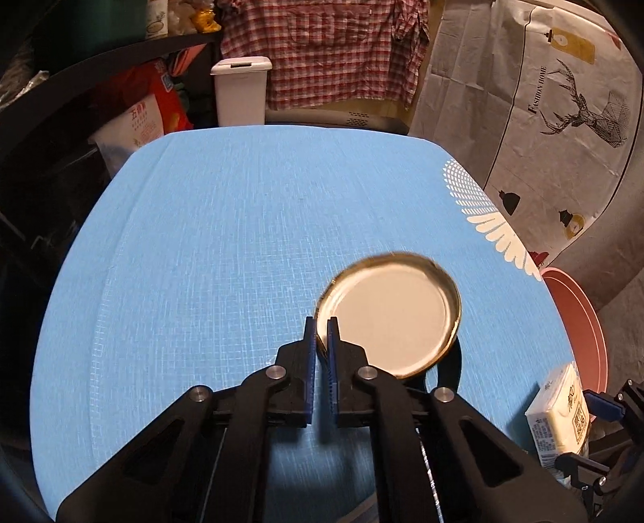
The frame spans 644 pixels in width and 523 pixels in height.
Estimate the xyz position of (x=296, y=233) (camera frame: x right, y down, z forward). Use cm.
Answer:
(-1.9, -2.1, 18.0)

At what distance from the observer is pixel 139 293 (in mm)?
130

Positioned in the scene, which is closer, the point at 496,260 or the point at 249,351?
the point at 249,351

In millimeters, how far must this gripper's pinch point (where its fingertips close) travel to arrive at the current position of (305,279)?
37

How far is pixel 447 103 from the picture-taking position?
0.644m

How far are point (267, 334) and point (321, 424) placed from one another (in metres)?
0.058

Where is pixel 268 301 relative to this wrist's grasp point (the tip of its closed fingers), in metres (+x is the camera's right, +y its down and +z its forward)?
(-0.032, -0.011, 0.014)

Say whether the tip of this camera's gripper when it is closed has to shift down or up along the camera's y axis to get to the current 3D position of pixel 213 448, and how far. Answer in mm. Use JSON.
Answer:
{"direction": "down", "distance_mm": 23}

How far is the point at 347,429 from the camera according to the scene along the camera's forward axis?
0.105 meters

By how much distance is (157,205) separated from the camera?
179mm

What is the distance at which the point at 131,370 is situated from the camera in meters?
0.100

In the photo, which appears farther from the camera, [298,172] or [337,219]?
[298,172]

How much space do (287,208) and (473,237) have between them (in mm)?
178

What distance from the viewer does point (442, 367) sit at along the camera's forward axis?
130 millimetres

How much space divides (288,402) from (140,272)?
14.0cm

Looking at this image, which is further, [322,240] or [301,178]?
[301,178]

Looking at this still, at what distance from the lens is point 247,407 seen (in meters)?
0.061

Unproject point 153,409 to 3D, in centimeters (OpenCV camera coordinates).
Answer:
(-9.0, 7.9, 9.1)

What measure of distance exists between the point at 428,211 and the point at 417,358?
0.158 meters

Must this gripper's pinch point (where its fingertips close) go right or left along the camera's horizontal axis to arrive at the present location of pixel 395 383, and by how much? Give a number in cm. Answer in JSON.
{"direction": "right", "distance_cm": 2.5}

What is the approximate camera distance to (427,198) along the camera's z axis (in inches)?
9.30

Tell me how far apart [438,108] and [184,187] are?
88.9 centimetres

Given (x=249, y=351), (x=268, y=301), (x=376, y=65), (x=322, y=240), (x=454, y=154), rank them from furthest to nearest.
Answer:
(x=376, y=65) → (x=454, y=154) → (x=322, y=240) → (x=268, y=301) → (x=249, y=351)

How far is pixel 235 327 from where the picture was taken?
131mm

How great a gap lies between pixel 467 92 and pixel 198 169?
788 mm

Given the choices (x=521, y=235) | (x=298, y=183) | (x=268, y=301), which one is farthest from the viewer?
(x=521, y=235)

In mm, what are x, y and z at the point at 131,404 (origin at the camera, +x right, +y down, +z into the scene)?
(-106, 79, 89)
